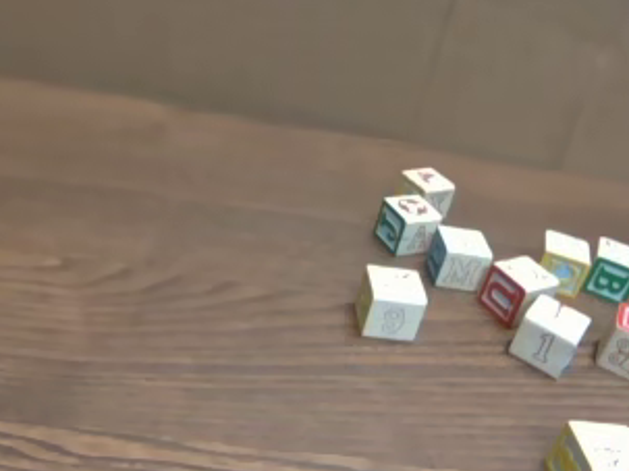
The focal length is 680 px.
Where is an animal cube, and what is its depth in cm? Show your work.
Location: (391, 301)
Endpoints: (386, 339), (395, 269)
Apparent size = sqrt((395 - 386)^2 + (339 - 269)^2) = 71 px
Actual size ≈ 3.9 cm
Depth = focal length * actual size / apparent size = 680 * 3.9 / 71 = 37.4 cm
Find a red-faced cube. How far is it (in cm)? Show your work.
Location: (520, 281)
Endpoints: (490, 312), (539, 263)
Apparent size = sqrt((539 - 490)^2 + (312 - 263)^2) = 69 px
Actual size ≈ 4.2 cm
Depth = focal length * actual size / apparent size = 680 * 4.2 / 69 = 41.4 cm
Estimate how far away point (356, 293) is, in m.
0.41
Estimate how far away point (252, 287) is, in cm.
39.6
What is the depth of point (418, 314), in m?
0.37
